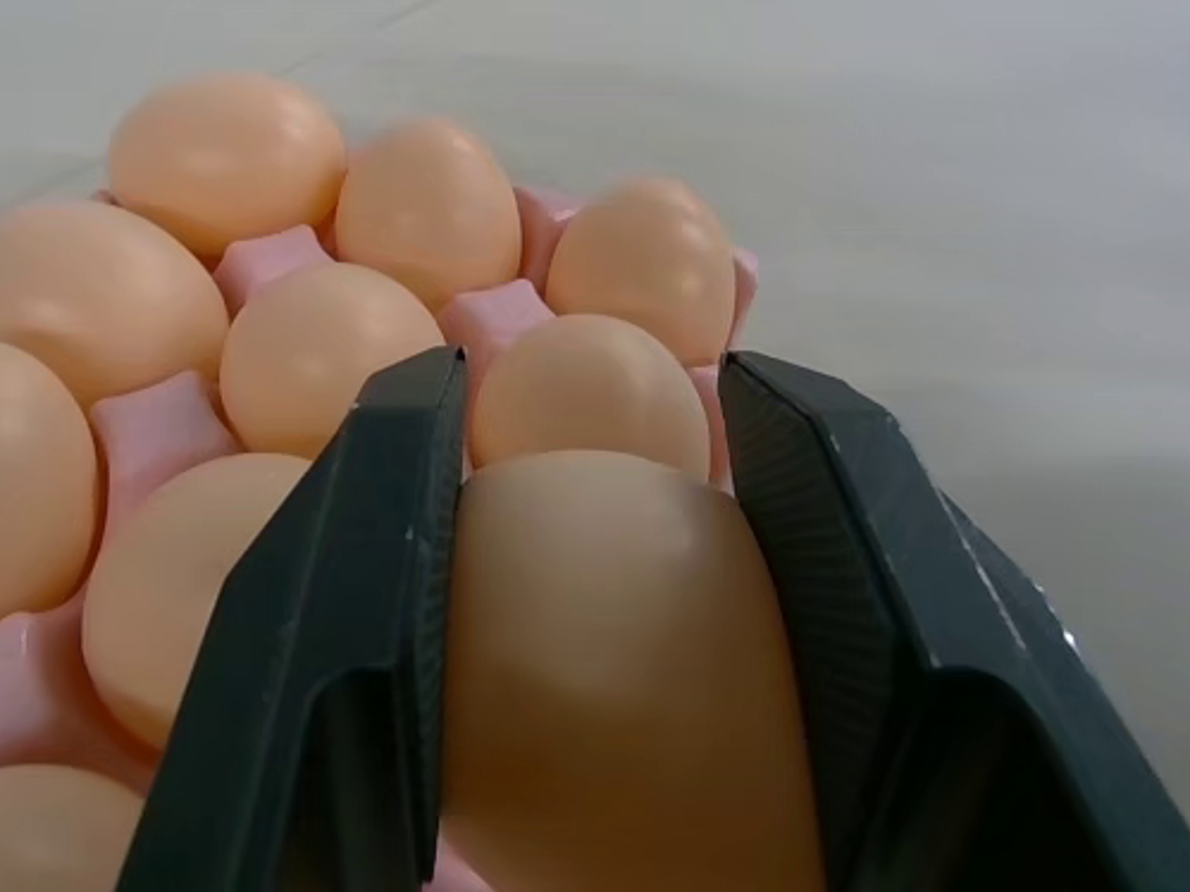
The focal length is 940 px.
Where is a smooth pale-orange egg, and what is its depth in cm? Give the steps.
Position in the image: (225, 158)
Endpoints: (115, 195), (338, 125)
Apparent size = √((338 - 115)² + (195 - 125)²) = 234 px
Real size ≈ 4.5 cm
Distance from the camera = focal length · real size / apparent size = 940 · 4.5 / 234 = 18.1 cm
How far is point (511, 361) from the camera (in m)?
0.13
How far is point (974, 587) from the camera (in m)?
0.06
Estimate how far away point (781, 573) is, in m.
0.08
